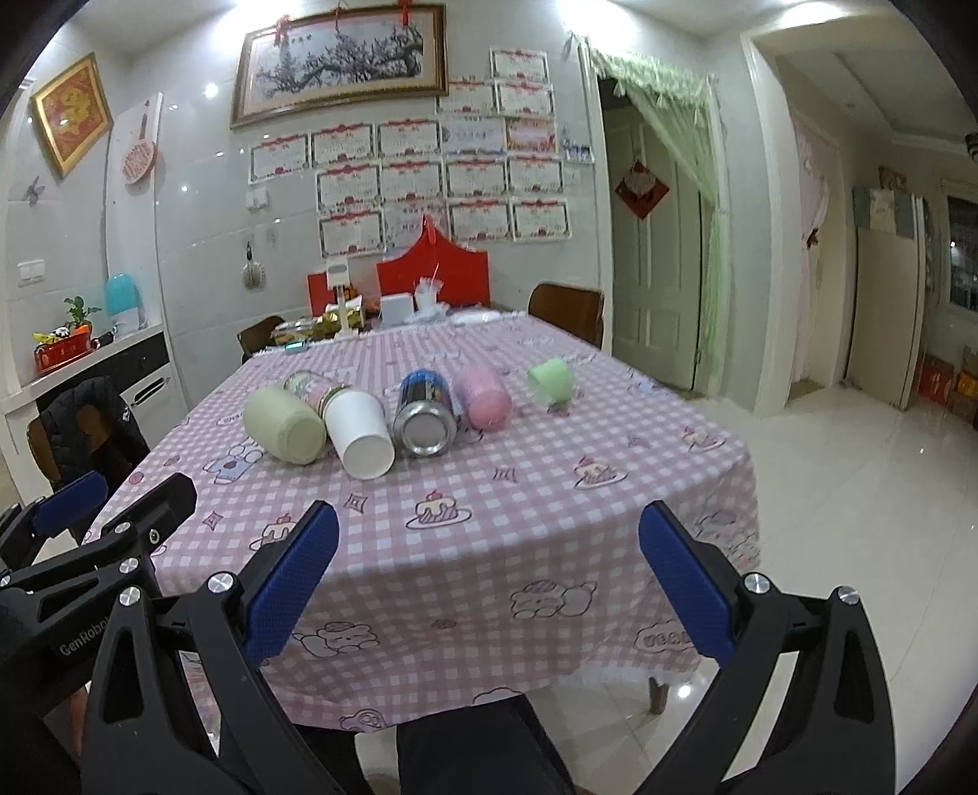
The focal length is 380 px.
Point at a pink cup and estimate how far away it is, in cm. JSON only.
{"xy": [487, 404], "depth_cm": 43.1}
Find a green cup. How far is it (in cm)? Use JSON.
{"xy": [551, 379], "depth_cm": 47.6}
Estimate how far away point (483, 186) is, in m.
1.433
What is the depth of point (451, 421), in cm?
38.3
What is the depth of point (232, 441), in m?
0.452
